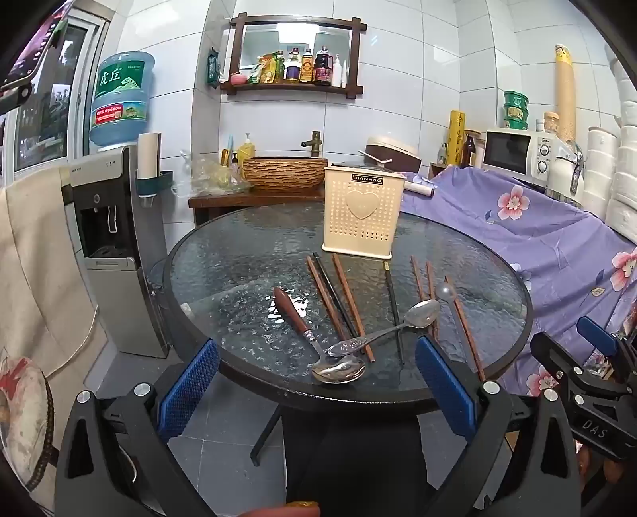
The purple flowered cloth located at (485,203) lands on which side, right or left, if the image is flipped side-to-side?
left
Which half of the photo, right or left, would you crop off to keep the part of the purple flowered cloth located at (485,203)?
left
